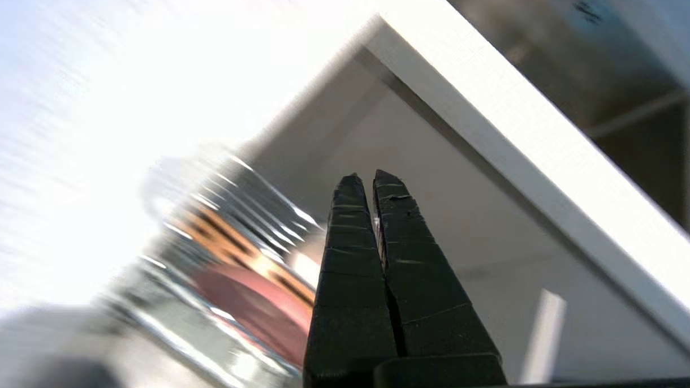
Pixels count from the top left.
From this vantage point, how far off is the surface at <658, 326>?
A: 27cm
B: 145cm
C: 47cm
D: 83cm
C
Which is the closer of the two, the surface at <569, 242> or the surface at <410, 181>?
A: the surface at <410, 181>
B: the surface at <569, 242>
B
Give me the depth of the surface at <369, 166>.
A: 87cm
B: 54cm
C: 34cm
B
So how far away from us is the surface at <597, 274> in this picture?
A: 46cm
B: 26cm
A
